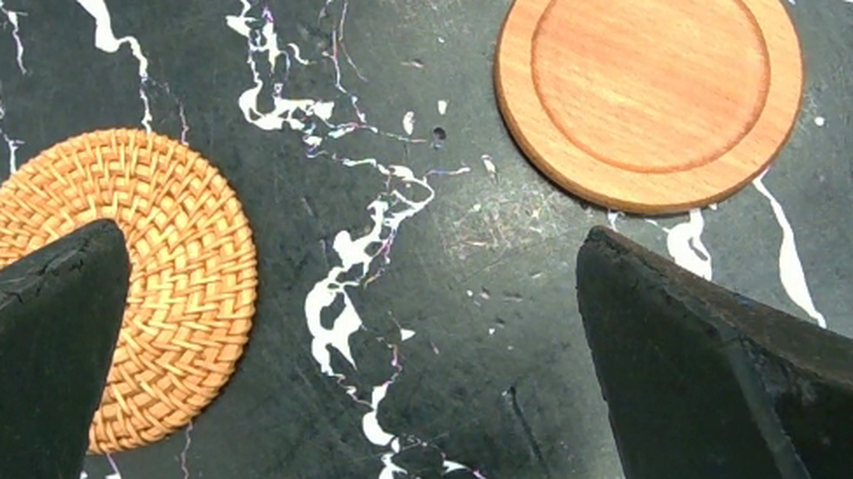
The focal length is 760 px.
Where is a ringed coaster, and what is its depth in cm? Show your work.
Position in the image: (645, 56)
Edges: (505, 24), (794, 120)
Span in the image = sqrt((794 - 505)^2 + (120 - 24)^2) = 305 px
Physical span: about 8.8 cm
Depth = focal length * physical span / span in the image = 760 * 8.8 / 305 = 21.9 cm
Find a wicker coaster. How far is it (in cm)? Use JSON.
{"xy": [121, 177], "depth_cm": 24.1}
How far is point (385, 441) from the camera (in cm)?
21.6
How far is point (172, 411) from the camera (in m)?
0.219
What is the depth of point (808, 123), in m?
0.223
